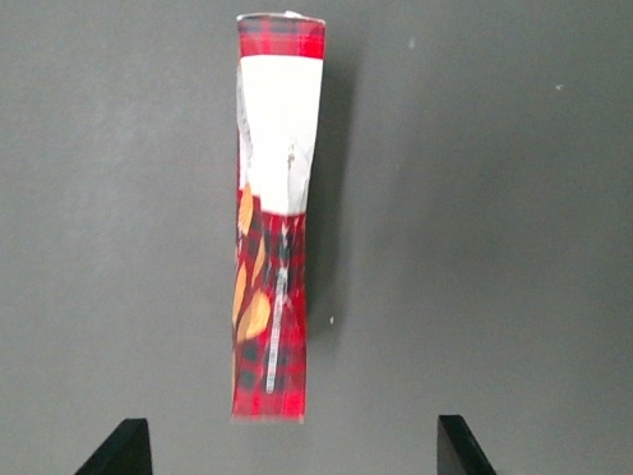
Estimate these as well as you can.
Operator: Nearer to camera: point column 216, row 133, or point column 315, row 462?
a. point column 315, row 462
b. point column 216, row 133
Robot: b.
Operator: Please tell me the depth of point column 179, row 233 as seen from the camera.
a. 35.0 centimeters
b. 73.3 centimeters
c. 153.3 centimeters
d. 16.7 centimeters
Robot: a.
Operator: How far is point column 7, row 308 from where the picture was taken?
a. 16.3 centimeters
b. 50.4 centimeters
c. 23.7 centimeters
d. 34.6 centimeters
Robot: d.
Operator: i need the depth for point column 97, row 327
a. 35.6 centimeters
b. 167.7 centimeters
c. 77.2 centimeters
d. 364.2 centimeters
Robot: a.
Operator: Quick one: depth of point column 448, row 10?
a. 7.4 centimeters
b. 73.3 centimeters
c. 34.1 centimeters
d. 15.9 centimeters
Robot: c.
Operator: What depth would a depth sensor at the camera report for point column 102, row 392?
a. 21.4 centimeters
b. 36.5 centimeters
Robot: b.
